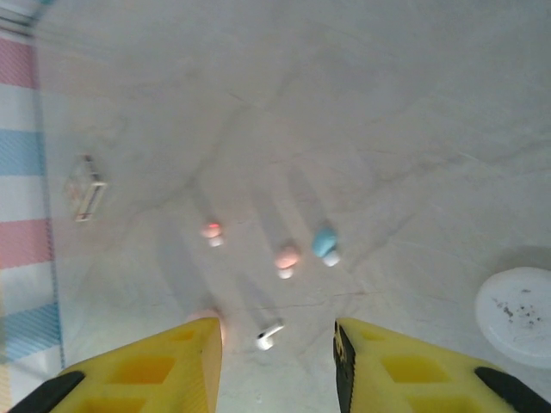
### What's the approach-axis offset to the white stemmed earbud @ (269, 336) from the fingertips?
Roughly 15.0 centimeters.

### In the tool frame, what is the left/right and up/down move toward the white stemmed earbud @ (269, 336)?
0.4 centimeters to the left, 16.2 centimeters down.

